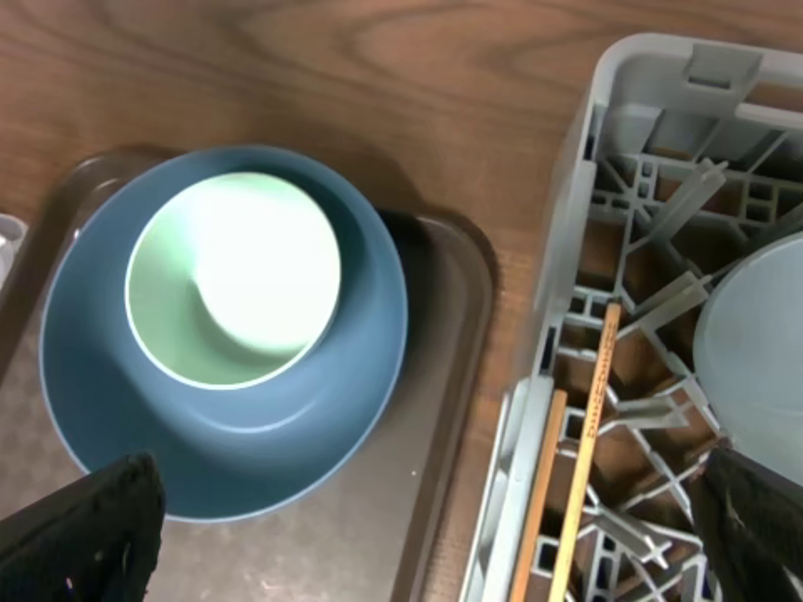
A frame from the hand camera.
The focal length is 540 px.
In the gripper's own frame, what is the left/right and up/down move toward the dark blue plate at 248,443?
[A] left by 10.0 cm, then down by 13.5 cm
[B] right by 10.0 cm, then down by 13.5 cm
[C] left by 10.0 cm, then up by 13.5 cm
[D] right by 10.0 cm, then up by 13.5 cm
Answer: A
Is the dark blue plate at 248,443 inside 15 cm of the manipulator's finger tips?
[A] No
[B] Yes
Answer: A
